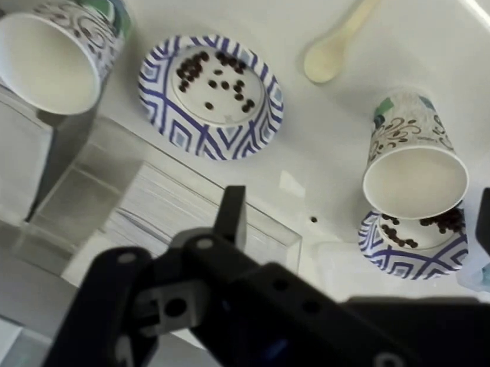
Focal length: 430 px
the cup at pixel 55,45 width estimate = 115 mm
the patterned bowl at pixel 212,100 est. width = 152 mm
the patterned bowl at pixel 212,100 distance from lens = 474 mm
the spoon compared to the cup at pixel 55,45, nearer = The cup
